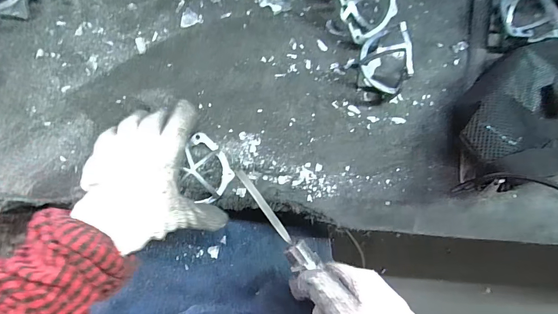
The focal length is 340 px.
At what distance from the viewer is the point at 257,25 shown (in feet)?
1.478

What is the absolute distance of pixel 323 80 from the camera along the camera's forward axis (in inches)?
17.76

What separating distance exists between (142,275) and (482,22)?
22.91 inches

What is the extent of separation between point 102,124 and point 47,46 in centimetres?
11.7

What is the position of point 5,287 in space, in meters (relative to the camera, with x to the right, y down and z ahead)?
(-0.208, 0.100, 0.246)

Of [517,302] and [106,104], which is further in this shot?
[517,302]

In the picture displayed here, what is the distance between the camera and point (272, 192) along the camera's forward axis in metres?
0.421

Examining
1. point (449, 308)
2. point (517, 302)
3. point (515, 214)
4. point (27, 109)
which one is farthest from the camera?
point (449, 308)

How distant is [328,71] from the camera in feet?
1.487

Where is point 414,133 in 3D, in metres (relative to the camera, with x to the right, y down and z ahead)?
(0.177, -0.031, 0.460)

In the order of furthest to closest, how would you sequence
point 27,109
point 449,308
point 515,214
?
1. point 449,308
2. point 515,214
3. point 27,109

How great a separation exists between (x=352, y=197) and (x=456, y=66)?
23.5 cm

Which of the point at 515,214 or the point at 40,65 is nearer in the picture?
the point at 40,65

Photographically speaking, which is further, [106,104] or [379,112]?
[379,112]

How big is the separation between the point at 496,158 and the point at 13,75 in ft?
1.840

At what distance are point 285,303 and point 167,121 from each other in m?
0.280

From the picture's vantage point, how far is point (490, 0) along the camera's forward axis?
1.640 feet

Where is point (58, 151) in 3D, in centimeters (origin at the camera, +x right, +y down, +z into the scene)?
(-26.7, -0.7, 39.3)

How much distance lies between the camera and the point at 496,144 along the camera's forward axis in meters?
0.395

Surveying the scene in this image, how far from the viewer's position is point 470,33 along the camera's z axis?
493 mm

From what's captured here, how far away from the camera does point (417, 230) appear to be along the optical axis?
1.493ft

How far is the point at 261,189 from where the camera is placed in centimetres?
42.2

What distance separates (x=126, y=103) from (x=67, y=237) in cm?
19.6
